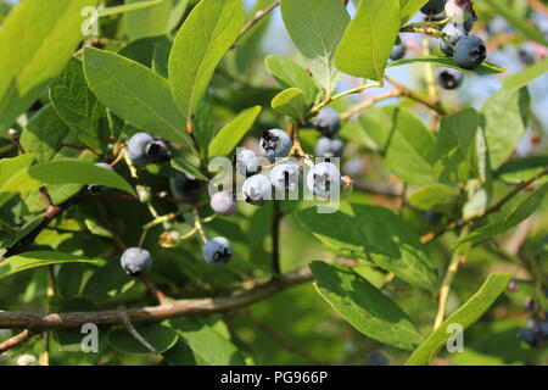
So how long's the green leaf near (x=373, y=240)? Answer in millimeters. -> 63 mm.
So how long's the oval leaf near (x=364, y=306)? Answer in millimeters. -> 52 mm.
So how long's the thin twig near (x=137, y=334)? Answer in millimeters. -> 20 mm.
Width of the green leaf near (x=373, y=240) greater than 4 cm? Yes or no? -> No.
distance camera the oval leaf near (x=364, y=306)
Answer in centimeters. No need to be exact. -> 37 cm.
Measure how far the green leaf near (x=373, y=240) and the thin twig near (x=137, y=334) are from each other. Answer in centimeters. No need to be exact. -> 11 cm.
